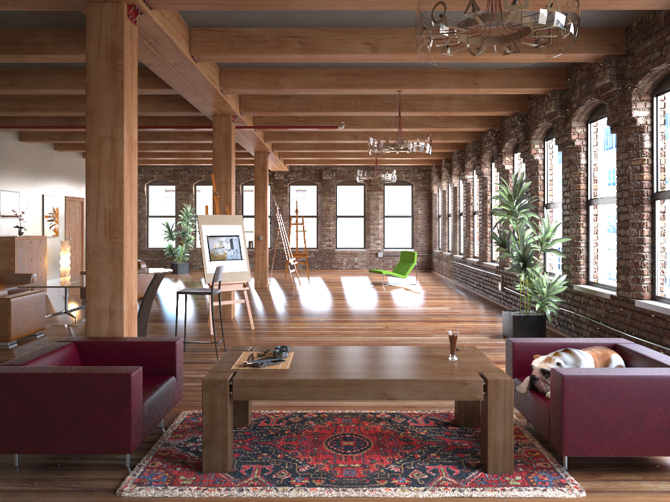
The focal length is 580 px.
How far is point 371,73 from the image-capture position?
724cm

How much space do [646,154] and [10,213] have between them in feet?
36.1

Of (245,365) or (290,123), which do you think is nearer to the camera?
(245,365)

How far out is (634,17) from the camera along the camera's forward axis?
5.49 metres

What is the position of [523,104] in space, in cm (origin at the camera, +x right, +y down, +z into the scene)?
(283, -180, 870)

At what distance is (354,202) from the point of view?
18133mm

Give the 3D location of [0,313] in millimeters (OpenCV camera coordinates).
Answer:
(-3921, 1046, 6790)

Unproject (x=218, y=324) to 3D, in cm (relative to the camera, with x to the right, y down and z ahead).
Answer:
(-166, 143, 828)

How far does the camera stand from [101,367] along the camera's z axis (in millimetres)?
3325

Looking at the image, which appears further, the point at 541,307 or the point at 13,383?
the point at 541,307

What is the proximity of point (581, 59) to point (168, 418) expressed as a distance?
5165 mm

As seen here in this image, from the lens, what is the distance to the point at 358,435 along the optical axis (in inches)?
152

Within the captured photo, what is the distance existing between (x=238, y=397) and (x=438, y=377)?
1135 mm

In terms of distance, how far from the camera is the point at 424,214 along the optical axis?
58.9 ft

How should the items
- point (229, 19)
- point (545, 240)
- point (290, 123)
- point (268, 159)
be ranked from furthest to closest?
point (268, 159) > point (290, 123) > point (545, 240) > point (229, 19)

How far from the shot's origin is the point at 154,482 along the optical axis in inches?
124

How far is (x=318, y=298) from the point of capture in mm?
11279

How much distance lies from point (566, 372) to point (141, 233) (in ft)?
54.1

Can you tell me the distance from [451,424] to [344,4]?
322 cm

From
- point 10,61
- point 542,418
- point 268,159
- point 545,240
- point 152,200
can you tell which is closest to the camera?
point 542,418

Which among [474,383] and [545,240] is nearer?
[474,383]

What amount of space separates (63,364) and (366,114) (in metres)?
6.11

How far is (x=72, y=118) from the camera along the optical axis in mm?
10193
